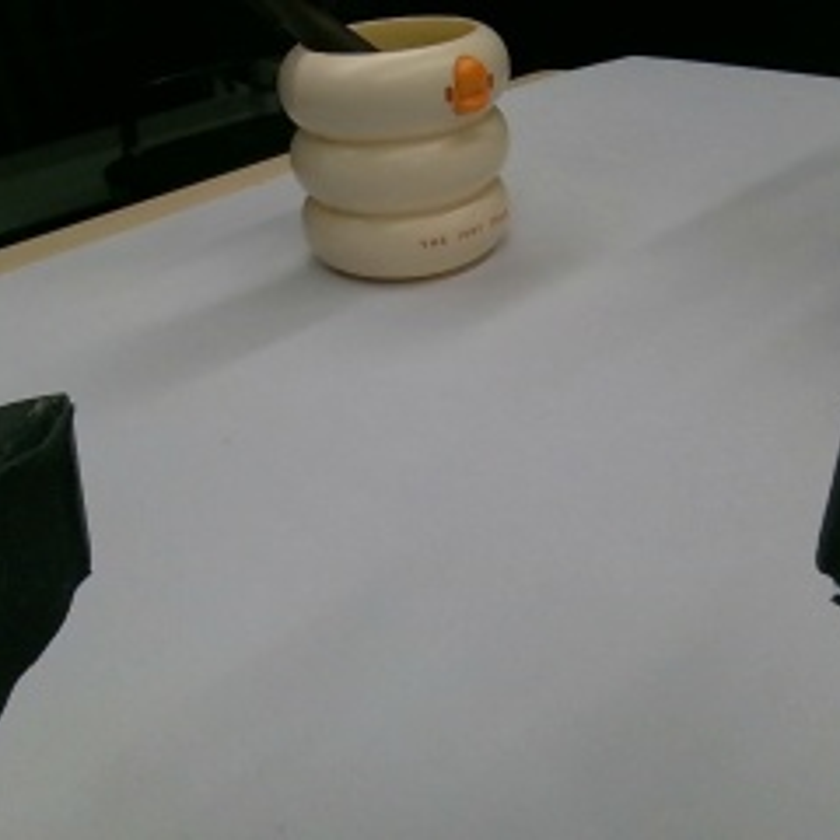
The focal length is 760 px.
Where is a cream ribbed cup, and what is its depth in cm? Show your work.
Position in the image: (400, 127)
Edge pixels: (292, 148), (505, 148)
Size in pixels = 505 - 292 = 213 px
True size ≈ 9.6 cm
Depth = focal length * true size / size in pixels = 760 * 9.6 / 213 = 34.3 cm
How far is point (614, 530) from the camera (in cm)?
22.2
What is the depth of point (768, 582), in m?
0.20
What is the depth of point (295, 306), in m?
0.35
